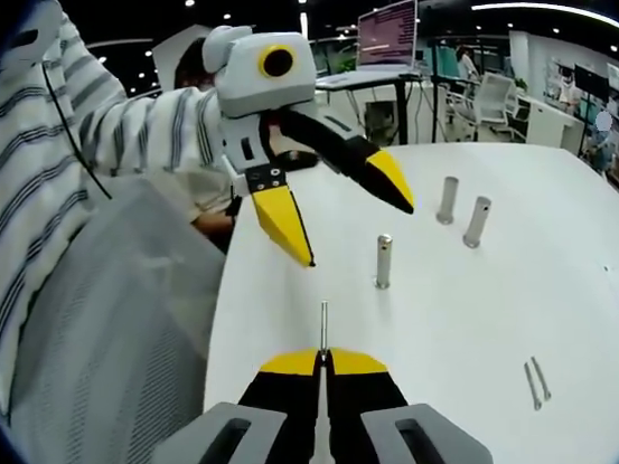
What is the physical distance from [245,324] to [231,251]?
0.13m

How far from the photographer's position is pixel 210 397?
16.8 centimetres

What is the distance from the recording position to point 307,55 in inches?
5.52

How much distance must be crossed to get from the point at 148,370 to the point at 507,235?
0.47 metres

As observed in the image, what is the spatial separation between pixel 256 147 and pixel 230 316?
183 mm

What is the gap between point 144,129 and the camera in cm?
21.6

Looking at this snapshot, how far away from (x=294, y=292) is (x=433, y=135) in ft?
6.67

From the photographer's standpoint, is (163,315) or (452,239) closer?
(163,315)

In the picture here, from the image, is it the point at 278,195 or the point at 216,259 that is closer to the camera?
the point at 278,195

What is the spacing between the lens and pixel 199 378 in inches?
8.24

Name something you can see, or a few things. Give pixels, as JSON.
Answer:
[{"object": "cotter pin", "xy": [324, 324]}]

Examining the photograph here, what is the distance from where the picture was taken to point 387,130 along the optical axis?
237.0 cm

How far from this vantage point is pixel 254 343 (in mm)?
211

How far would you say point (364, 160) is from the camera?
0.15 metres

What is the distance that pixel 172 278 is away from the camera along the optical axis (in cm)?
24.4

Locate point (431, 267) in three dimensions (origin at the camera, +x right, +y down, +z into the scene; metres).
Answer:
(0.138, 0.039, 0.241)

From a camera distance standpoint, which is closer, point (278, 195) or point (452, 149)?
point (278, 195)

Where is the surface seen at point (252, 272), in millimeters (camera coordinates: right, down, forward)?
(-72, 50, 288)
